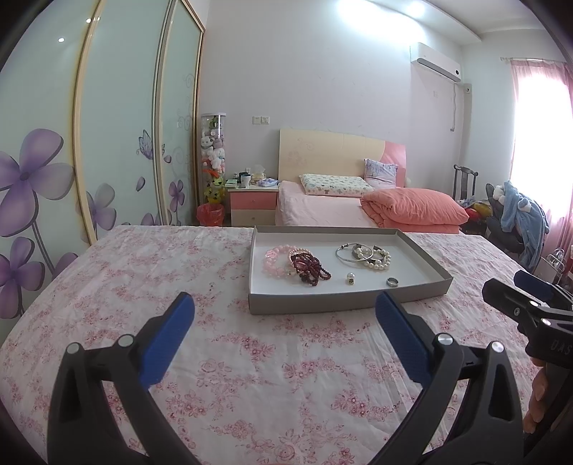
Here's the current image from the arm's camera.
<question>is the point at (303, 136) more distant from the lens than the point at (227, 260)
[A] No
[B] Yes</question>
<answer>B</answer>
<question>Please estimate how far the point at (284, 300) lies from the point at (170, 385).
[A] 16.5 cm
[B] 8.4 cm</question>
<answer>A</answer>
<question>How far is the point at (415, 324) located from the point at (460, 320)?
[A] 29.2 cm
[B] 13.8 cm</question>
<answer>A</answer>
